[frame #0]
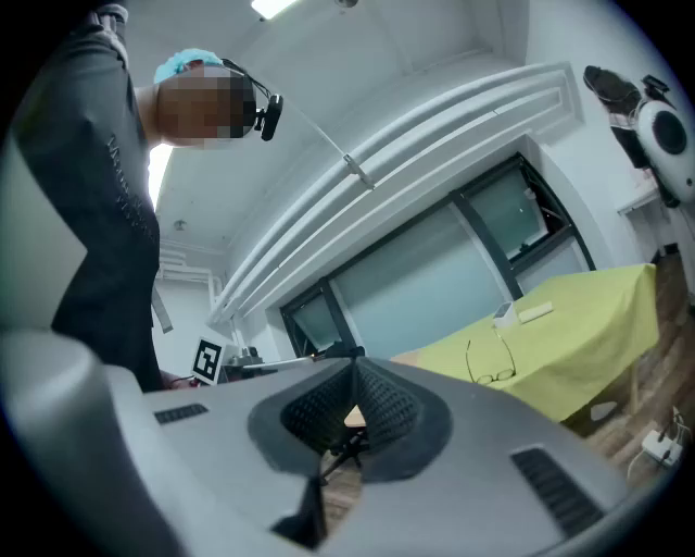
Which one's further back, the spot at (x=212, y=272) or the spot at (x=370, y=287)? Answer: When the spot at (x=212, y=272) and the spot at (x=370, y=287) are compared by camera distance, the farther is the spot at (x=212, y=272).
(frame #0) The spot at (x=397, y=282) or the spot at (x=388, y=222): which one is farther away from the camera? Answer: Out of the spot at (x=397, y=282) and the spot at (x=388, y=222), the one further from the camera is the spot at (x=397, y=282).
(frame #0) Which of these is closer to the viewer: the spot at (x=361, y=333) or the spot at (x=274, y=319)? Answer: Looking at the spot at (x=361, y=333) and the spot at (x=274, y=319), the camera sits closer to the spot at (x=361, y=333).
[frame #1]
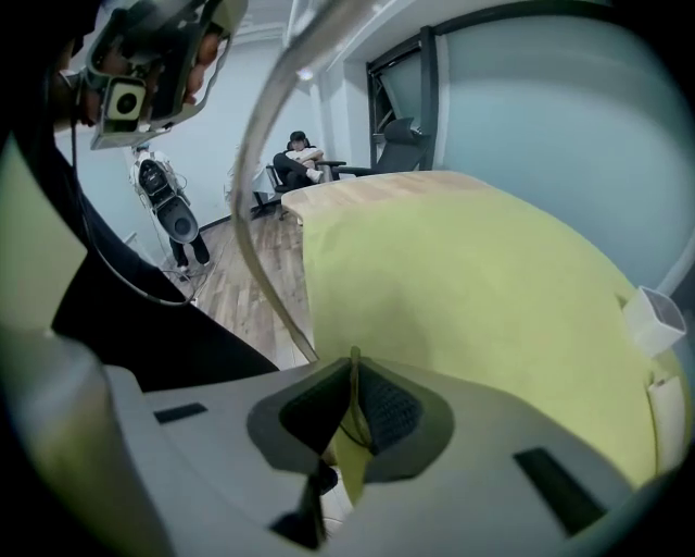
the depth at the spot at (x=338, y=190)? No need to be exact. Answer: Measured from the camera, the spot at (x=338, y=190) is 0.4 m away.
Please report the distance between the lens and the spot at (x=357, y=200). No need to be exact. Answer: The camera's distance to the spot at (x=357, y=200) comes out to 0.3 m.
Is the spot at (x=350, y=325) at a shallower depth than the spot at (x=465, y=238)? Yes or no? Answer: yes
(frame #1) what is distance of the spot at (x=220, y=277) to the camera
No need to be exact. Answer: The range from the camera to the spot at (x=220, y=277) is 1.3 m.
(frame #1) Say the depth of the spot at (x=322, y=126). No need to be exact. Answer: The range from the camera to the spot at (x=322, y=126) is 1.7 m.
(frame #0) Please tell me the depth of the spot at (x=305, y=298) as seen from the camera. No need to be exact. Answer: From where the picture was taken, the spot at (x=305, y=298) is about 2.1 m away.
